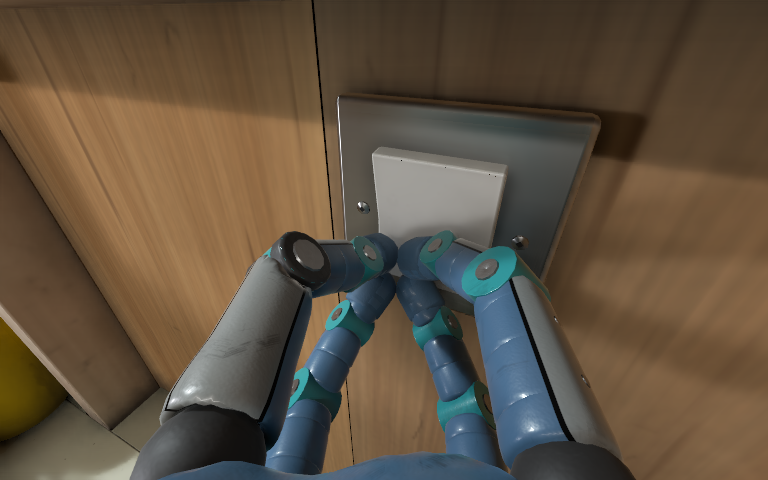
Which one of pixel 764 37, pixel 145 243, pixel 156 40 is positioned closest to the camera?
pixel 764 37

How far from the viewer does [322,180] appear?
0.15m

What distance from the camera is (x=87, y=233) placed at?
0.30 m

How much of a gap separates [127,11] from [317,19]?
105 mm

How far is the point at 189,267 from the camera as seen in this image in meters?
0.25

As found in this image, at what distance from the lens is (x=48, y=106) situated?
0.22 m

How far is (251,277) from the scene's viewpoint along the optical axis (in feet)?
0.22

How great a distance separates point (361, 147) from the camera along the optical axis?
12.1 cm

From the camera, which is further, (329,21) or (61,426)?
(61,426)

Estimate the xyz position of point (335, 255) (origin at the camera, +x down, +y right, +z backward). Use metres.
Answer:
(0.004, -0.013, -0.085)

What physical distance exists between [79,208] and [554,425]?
37.4cm

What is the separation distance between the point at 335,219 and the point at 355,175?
36 mm

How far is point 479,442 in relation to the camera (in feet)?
0.29

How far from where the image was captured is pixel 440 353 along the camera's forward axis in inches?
4.30

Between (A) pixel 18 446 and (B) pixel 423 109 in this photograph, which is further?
(A) pixel 18 446

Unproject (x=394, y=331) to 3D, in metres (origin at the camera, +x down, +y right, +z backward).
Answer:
(0.052, 0.006, -0.181)

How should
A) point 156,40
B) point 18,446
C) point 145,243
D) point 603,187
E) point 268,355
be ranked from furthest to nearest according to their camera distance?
point 18,446
point 145,243
point 156,40
point 603,187
point 268,355

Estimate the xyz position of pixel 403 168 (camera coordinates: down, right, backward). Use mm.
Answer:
(-24, 6, -106)

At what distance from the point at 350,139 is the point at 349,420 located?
232mm

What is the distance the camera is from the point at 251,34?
0.420 feet

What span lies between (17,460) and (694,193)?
651 millimetres

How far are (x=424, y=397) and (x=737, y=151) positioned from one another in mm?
181

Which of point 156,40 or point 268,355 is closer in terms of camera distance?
point 268,355
